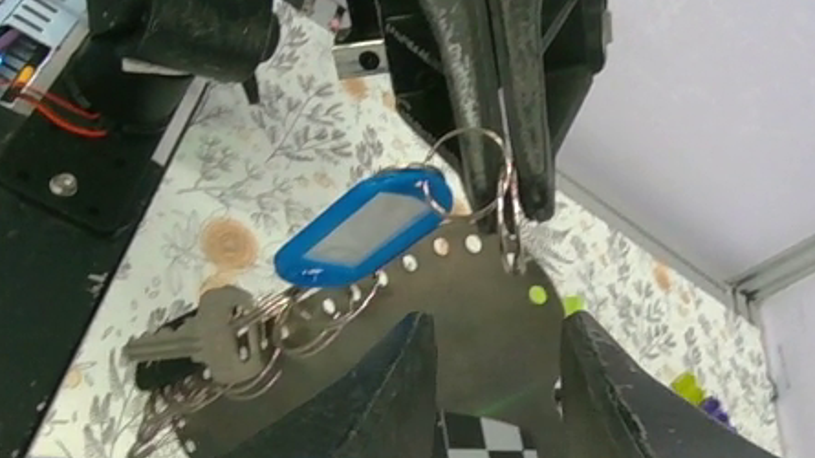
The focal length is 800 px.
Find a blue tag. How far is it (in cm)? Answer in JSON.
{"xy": [381, 217], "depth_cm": 15.7}
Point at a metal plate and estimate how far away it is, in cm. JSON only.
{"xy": [495, 323], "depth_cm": 16.9}
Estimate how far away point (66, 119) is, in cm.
47.3
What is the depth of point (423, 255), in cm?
16.7
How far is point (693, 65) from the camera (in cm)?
82.3
